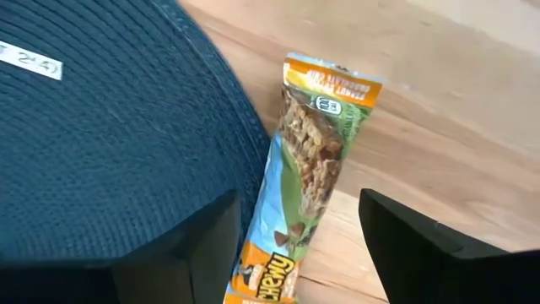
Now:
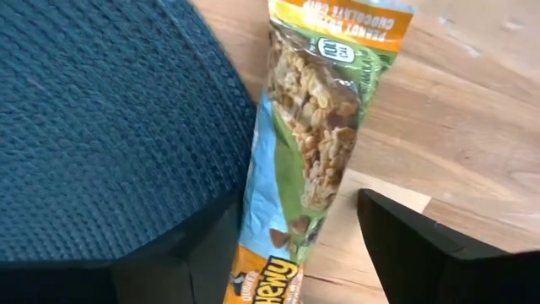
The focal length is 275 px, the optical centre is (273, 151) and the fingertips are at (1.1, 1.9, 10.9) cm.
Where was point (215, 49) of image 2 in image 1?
[243, 97]
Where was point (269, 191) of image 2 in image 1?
[275, 202]
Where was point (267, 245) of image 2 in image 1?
[271, 243]
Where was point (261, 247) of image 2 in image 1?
[266, 245]
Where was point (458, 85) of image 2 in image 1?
[421, 132]
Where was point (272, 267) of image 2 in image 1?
[274, 261]
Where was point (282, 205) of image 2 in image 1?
[284, 213]
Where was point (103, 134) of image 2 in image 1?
[155, 152]
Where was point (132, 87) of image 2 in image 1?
[181, 120]
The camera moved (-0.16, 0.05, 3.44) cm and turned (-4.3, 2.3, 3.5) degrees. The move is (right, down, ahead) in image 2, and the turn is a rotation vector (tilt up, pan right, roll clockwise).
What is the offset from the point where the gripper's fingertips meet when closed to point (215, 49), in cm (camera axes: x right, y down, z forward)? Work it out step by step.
Same point in image 1: (243, 97)
Lens distortion: small
With the camera's turn undone = (243, 97) rotated by (4.3, -2.3, -3.5) degrees = (227, 77)
Parallax in y = 77 - 49 = 28 px
Pixels from centre = 77 - 151 = -74 px
Depth = (focal length × move down - pixels from centre × move ahead) / parallax = (275 × 0.05 - (-74) × 3.44) / 28 = (13.75 - (-254.56)) / 28 = 268.31 / 28 = 9.6 cm
Right of the camera = (x - centre x) × depth / focal length = (215 - 273) × 9.6 / 275 = -2.0 cm
Down from the camera = (y - centre y) × depth / focal length = (49 - 151) × 9.6 / 275 = -3.6 cm
Offset = (right, down, depth) - fingertips = (-2.0, -3.6, 9.6) - (1.1, 1.9, 10.9) = (-3.1, -5.5, -1.3) cm
Would the fingertips close on that exact spot? no
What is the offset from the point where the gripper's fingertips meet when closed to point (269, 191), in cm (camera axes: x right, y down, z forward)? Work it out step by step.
Same point in image 1: (275, 202)
Lens distortion: small
With the camera's turn undone = (275, 202) rotated by (4.3, -2.3, -3.5) degrees = (266, 181)
Parallax in y = 181 - 191 = -10 px
Pixels from centre = 181 - 151 = 30 px
Depth = (focal length × move down - pixels from centre × move ahead) / parallax = (275 × 0.05 - 30 × 3.44) / (-10) = (13.75 - 103.2) / (-10) = -89.45 / (-10) = 8.9 cm
Right of the camera = (x - centre x) × depth / focal length = (269 - 273) × 8.9 / 275 = -0.1 cm
Down from the camera = (y - centre y) × depth / focal length = (191 - 151) × 8.9 / 275 = 1.3 cm
Offset = (right, down, depth) - fingertips = (-0.1, 1.3, 8.9) - (1.1, 1.9, 10.9) = (-1.2, -0.6, -2.0) cm
Would the fingertips close on that exact spot? maybe
